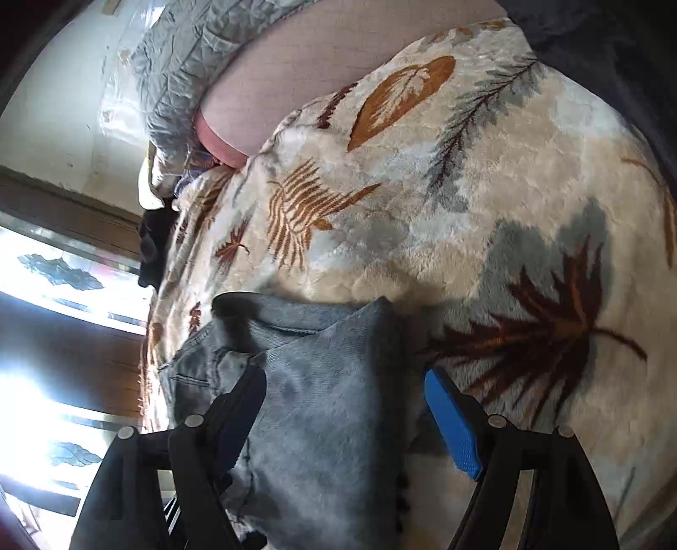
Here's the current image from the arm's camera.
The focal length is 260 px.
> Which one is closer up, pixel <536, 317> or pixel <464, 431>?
Pixel <464, 431>
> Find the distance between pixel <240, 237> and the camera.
0.351 m
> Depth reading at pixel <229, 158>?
0.498 m
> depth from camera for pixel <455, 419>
0.078 m
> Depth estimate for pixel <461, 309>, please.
0.136 m
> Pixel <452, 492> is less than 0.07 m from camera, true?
No
